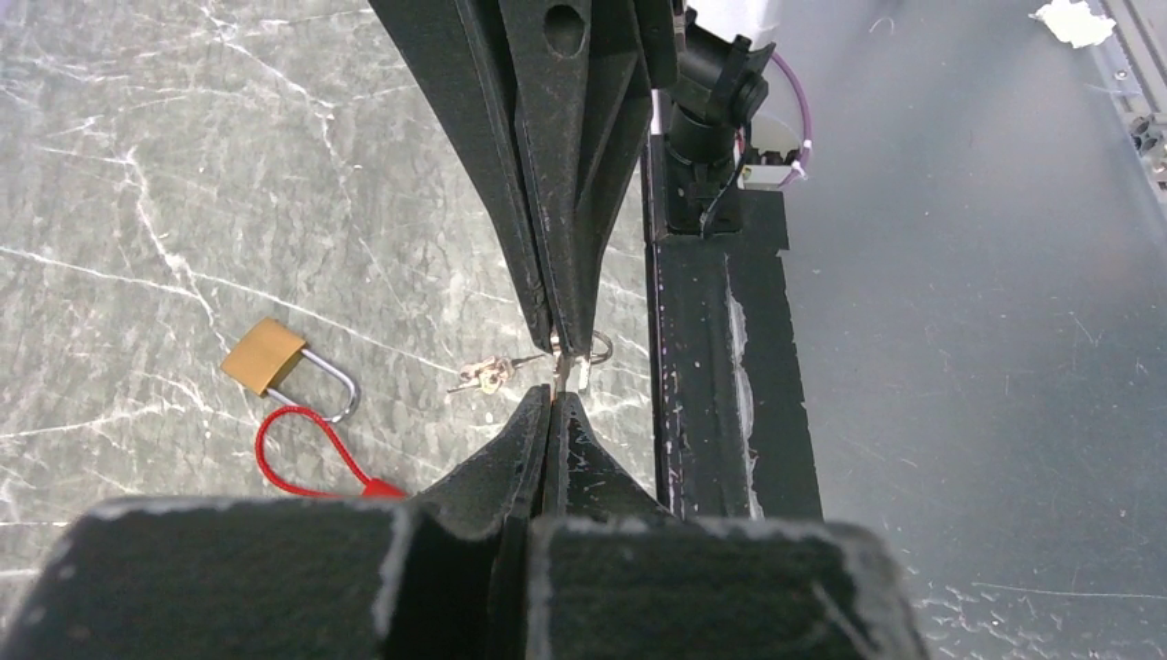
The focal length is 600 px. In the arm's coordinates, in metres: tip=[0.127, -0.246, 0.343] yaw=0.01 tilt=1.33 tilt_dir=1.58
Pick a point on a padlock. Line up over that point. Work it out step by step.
Padlock: at (264, 356)
Spot straight below the gripper: (576, 544)
Error right in the picture: about -0.260 m
Error up in the picture: about 0.141 m
Picture right, in the arm's axes = (cos(yaw), sin(yaw)) = (cos(0.01), sin(0.01)) = (1.000, 0.010)
Picture up, in the arm's axes = (-sin(yaw), cos(yaw)) = (-0.010, 1.000)
Move = error right * picture right + error up * picture up = -0.260 * (1.000, 0.010) + 0.141 * (-0.010, 1.000) = (-0.261, 0.138) m
Target = tip + move = (0.127, -0.246) + (-0.261, 0.138) = (-0.134, -0.108) m
Distance to move = sqrt((-0.261)^2 + 0.138^2) = 0.295 m
Already lined up (within 0.02 m)? 0.295 >= 0.02, so no
